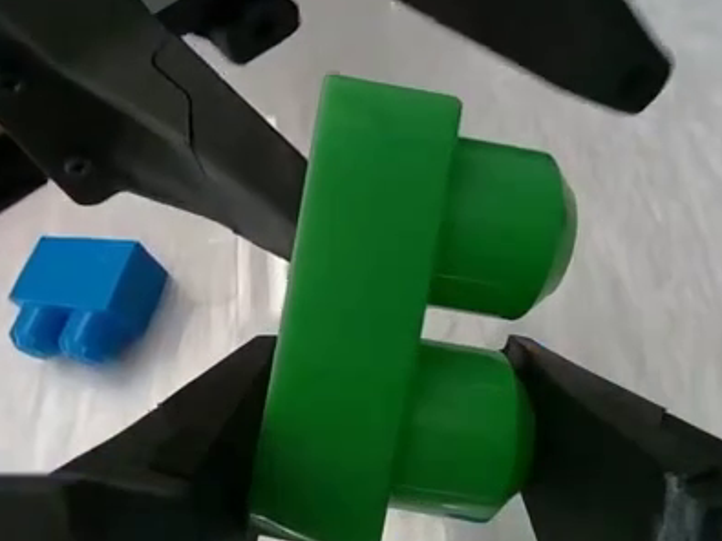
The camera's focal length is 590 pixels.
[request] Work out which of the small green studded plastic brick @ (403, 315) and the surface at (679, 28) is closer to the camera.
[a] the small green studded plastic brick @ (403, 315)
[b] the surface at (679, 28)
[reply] a
